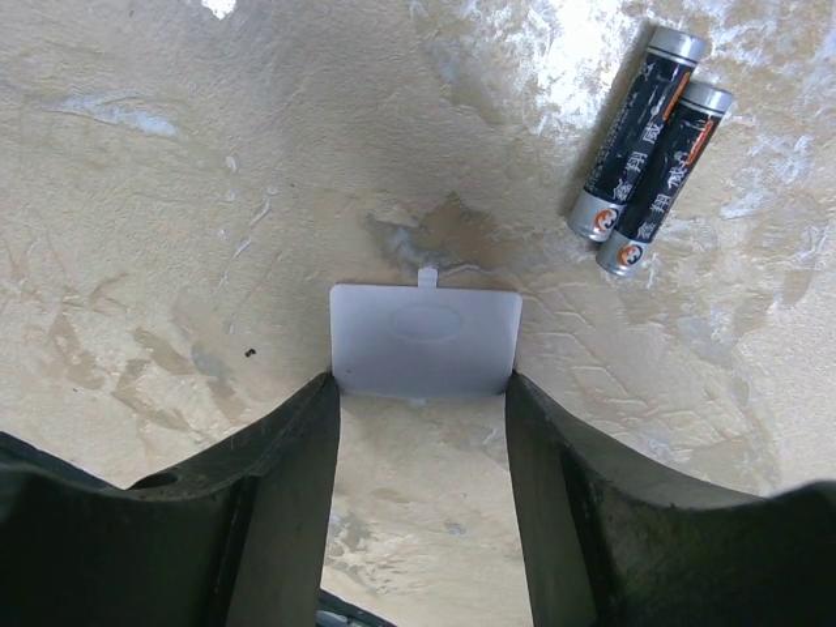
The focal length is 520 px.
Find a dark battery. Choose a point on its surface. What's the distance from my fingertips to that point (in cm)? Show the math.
Where the fingertips would meet: pixel (423, 383), depth ~ 14.9 cm
Dark battery: pixel (703, 103), depth ~ 9.8 cm
Ahead = object depth - fingertip depth = 9.8 - 14.9 = -5.1 cm
Right of the fingertips ~ 5.4 cm
Down from the fingertips ~ -6.0 cm
Distance = sqrt(ahead**2 + right**2 + down**2) = sqrt((-5.1)**2 + 5.4**2 + (-6.0)**2) = 9.5 cm
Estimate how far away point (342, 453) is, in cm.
16.8
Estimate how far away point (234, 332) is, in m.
0.140
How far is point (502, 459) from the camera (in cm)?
17.0
